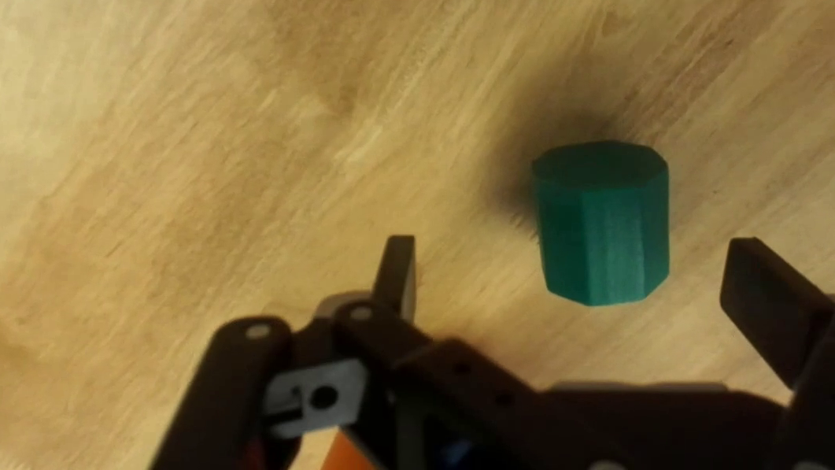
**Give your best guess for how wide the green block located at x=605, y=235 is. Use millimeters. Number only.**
37

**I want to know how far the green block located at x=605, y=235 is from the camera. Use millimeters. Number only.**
158

